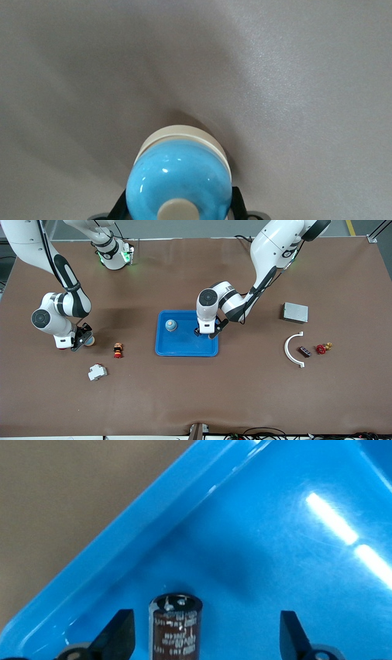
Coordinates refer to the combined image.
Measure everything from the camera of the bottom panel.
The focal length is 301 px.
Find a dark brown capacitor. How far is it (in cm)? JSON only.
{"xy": [175, 640], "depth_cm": 15.6}
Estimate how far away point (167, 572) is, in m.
0.176
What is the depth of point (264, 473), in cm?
16.6
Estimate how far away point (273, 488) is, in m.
0.167
